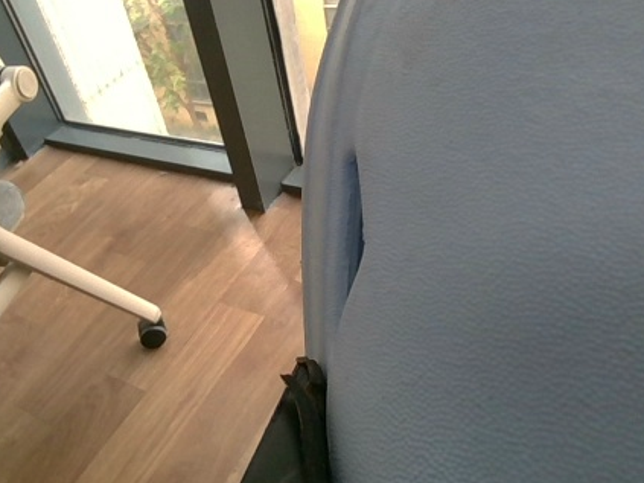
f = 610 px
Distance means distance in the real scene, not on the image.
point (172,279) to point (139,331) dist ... 15.3 cm
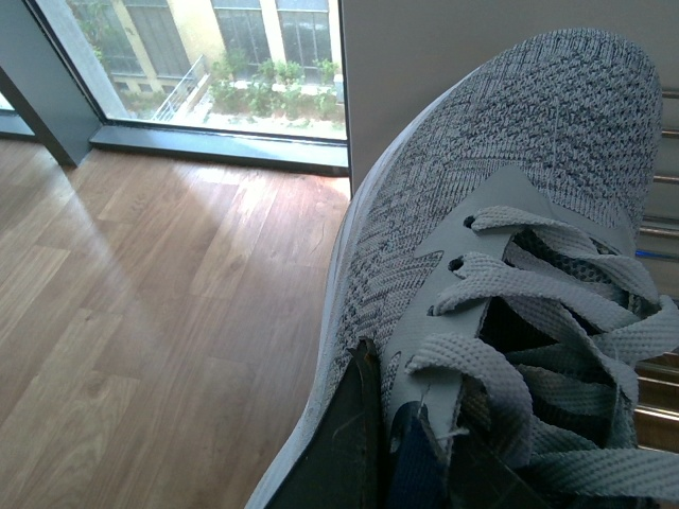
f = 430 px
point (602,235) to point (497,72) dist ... 6.4 cm
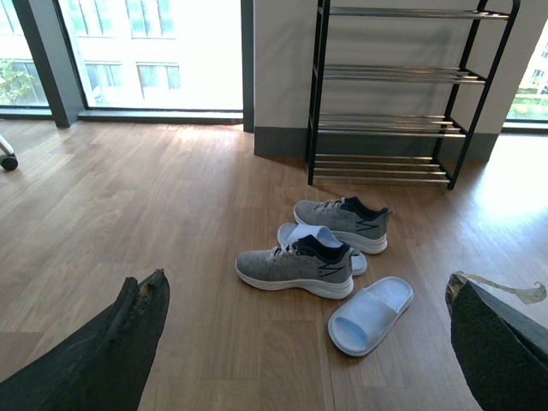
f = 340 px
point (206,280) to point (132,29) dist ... 145.6 cm
